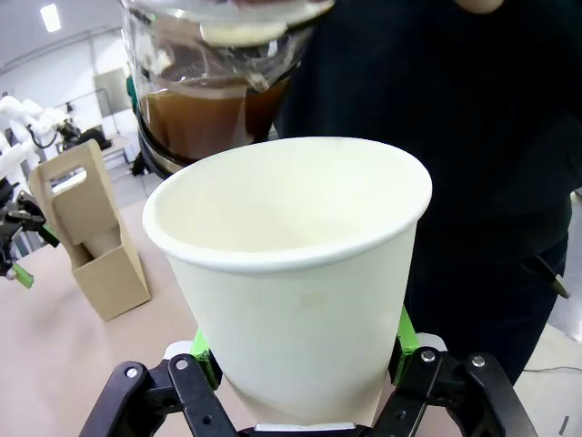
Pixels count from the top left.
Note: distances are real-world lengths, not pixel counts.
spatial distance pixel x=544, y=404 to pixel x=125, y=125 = 262in
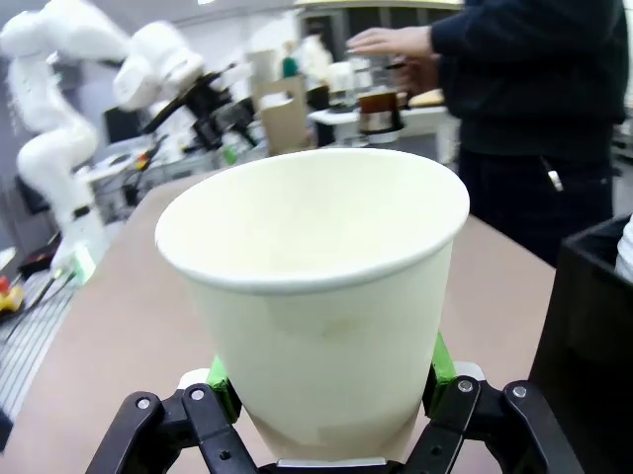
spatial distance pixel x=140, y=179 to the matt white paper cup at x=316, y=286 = 94in
